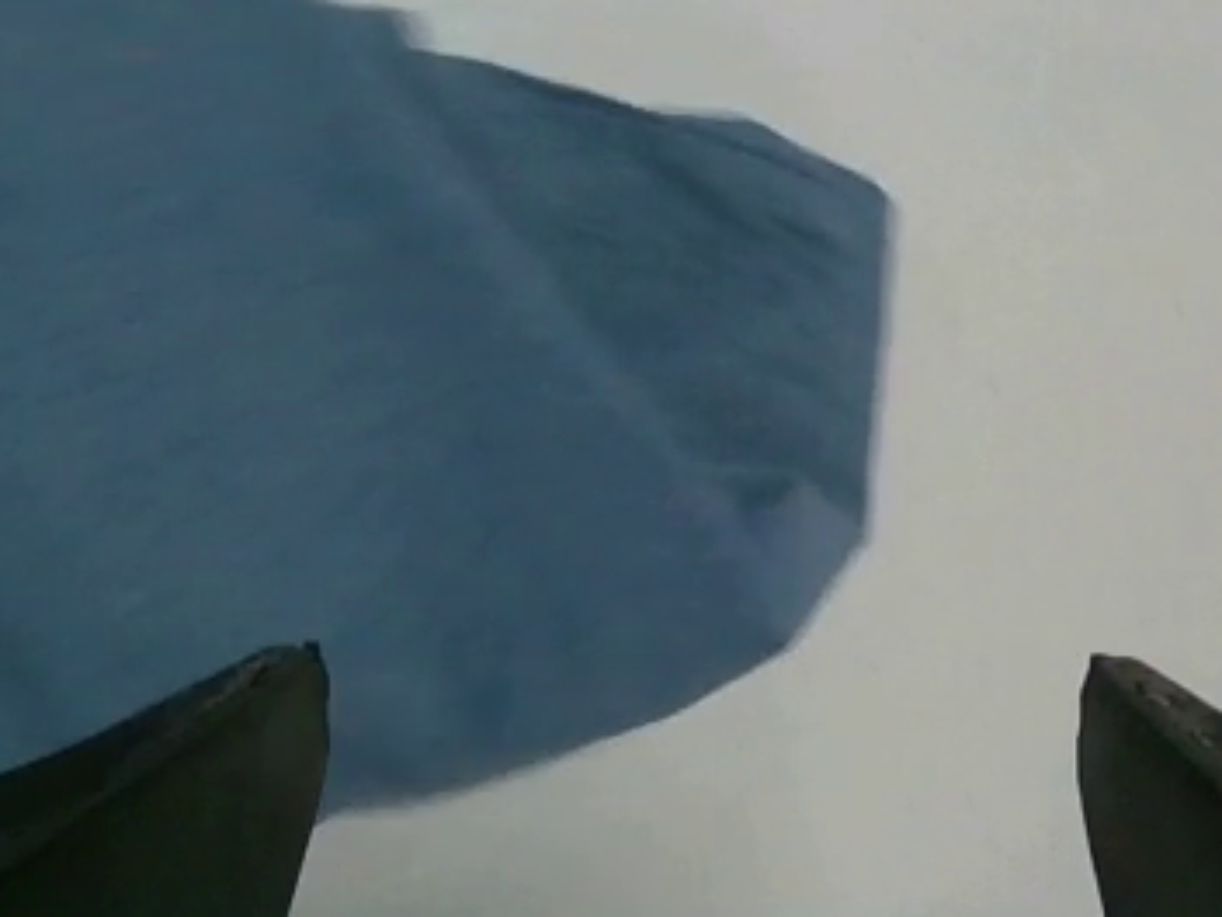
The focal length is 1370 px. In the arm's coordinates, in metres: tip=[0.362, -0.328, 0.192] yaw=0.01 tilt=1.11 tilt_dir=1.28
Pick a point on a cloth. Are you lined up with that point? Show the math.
Cloth: at (140, 321)
Going straight down, the gripper lands at: (391, 694)
Gap right in the picture ≈ -0.045 m
Gap up in the picture ≈ 0.066 m
Picture right, in the arm's axes = (cos(yaw), sin(yaw)) = (cos(0.01), sin(0.01)) = (1.000, 0.010)
Picture up, in the arm's axes = (-sin(yaw), cos(yaw)) = (-0.010, 1.000)
Move = gap right · picture right + gap up · picture up = -0.045 · (1.000, 0.010) + 0.066 · (-0.010, 1.000) = (-0.046, 0.066) m
Target = tip + move = (0.362, -0.328) + (-0.046, 0.066) = (0.316, -0.262) m
Distance to move = √((-0.046)² + 0.066²) = 0.080 m
Lined up (within 0.02 m)? 0.080 ≥ 0.02, so no
